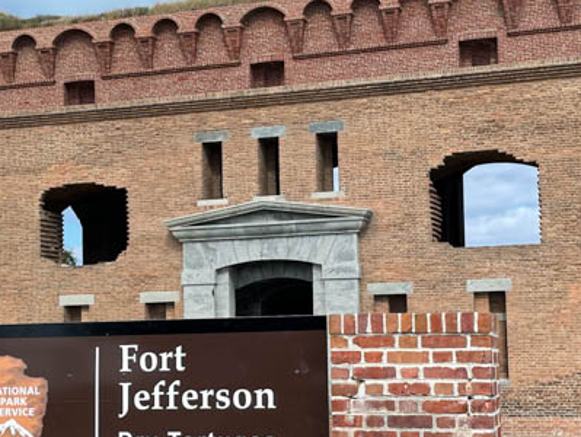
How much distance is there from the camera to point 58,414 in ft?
18.3

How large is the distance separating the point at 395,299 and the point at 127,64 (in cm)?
777

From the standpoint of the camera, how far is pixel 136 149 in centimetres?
2085

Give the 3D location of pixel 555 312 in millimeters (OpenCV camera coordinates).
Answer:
(4888, 1738, 18158)

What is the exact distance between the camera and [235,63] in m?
20.7

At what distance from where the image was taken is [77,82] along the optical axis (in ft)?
71.0

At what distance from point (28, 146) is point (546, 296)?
11.5 m

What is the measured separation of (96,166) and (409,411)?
16.8 metres

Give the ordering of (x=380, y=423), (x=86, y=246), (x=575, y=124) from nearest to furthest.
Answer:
(x=380, y=423) → (x=575, y=124) → (x=86, y=246)

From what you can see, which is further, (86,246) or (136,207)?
(86,246)

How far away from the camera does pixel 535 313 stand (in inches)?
720

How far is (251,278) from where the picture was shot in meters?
19.9

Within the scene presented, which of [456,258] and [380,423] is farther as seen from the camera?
[456,258]

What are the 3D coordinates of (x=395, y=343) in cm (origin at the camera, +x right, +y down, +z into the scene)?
(55, 65, 514)

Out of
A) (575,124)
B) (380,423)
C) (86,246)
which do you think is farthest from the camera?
(86,246)

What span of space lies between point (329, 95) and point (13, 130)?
7176mm

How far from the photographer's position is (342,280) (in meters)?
19.1

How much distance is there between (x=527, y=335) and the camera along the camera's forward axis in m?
18.3

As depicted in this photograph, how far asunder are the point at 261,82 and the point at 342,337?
1589 centimetres

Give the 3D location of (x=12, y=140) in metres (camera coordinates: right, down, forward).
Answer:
(-6.17, -1.73, 21.65)

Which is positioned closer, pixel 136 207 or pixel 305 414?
pixel 305 414

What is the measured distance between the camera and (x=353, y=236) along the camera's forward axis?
19192mm

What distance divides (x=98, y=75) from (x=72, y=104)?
2.96ft
